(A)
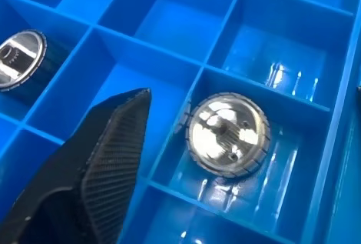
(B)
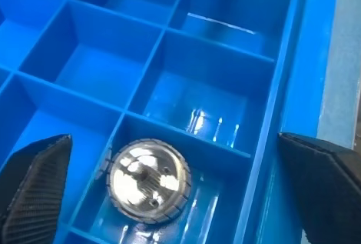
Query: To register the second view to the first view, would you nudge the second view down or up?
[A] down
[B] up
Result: B
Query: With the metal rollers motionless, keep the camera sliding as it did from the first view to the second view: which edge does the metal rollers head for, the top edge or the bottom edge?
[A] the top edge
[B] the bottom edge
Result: B
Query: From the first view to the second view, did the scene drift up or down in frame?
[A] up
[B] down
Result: B
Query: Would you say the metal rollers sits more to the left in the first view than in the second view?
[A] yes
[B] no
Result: B
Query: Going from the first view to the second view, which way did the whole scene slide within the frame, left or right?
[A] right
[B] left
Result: B
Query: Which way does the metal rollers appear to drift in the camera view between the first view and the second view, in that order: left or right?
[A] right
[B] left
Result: B
